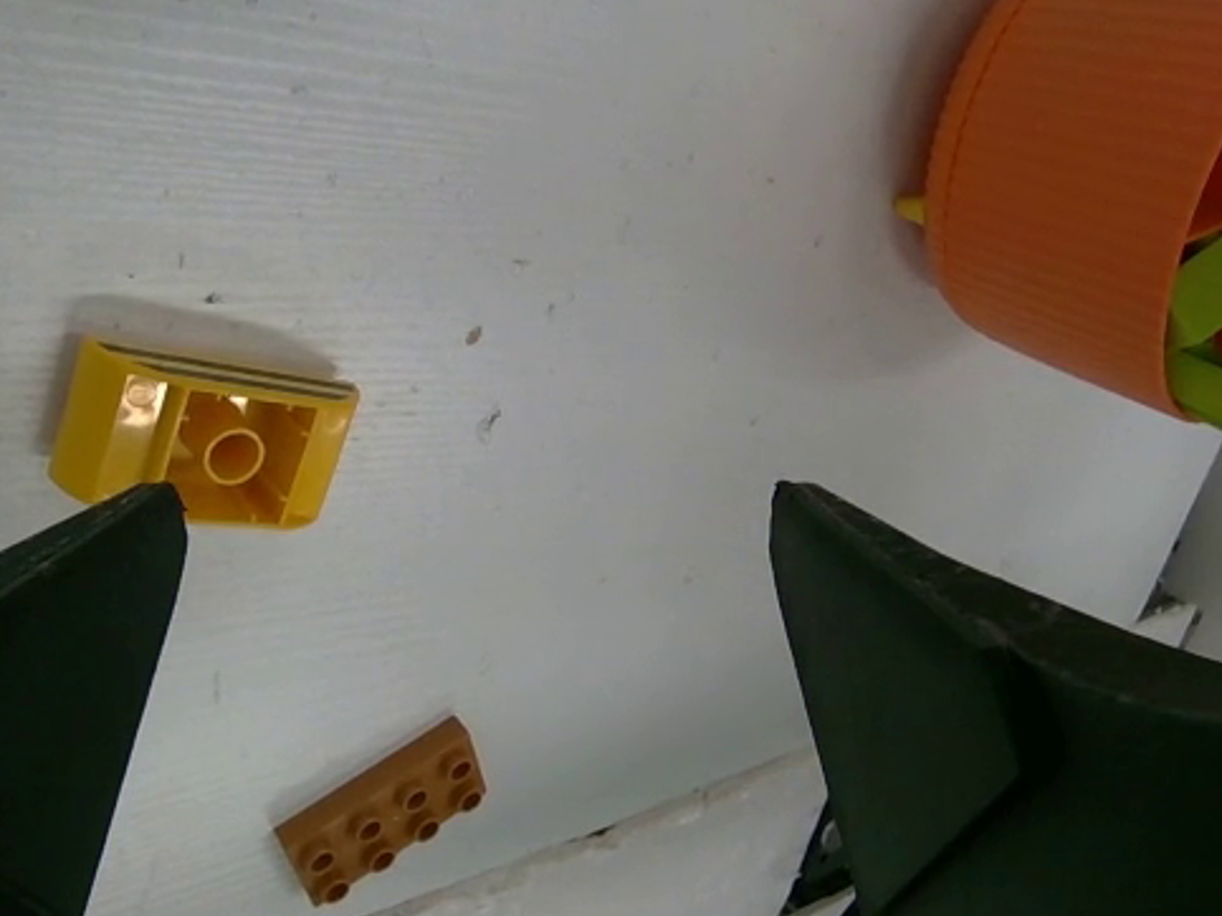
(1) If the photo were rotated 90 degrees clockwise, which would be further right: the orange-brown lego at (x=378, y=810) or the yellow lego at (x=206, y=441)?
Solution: the yellow lego
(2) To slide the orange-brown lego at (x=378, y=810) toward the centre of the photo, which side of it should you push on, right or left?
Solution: left
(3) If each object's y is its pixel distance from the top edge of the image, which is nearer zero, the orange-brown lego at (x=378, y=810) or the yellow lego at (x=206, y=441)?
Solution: the yellow lego
